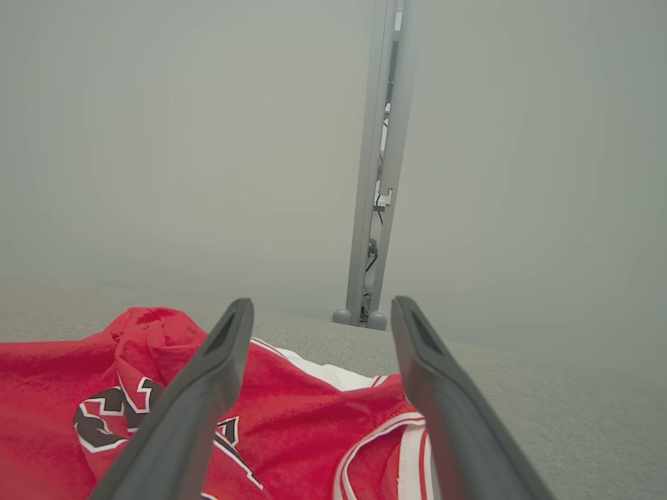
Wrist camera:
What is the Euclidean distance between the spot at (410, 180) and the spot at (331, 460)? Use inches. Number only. 20
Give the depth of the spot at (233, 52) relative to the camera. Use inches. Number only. 24
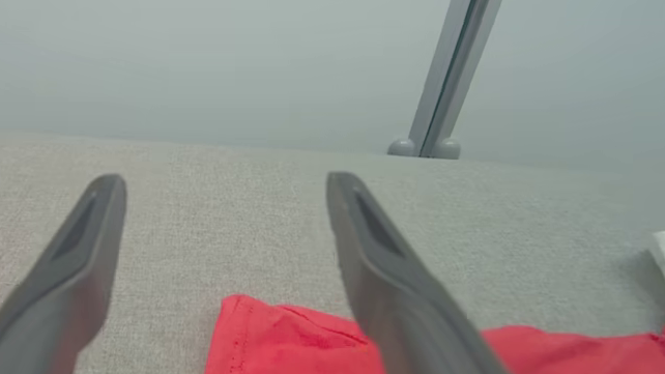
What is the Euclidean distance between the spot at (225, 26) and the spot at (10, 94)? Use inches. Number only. 12
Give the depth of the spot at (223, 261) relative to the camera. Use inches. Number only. 12
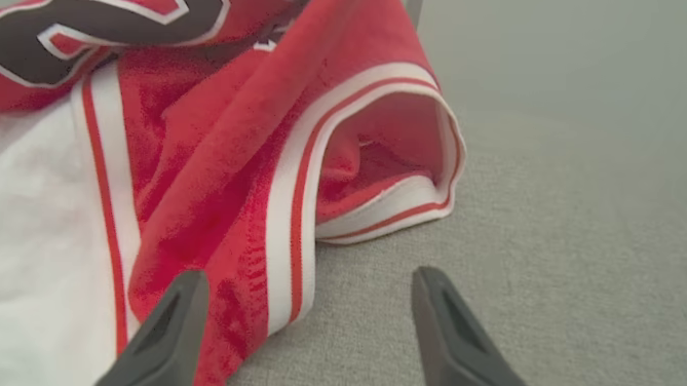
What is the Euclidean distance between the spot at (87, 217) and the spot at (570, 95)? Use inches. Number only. 25
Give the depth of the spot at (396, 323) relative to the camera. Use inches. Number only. 7
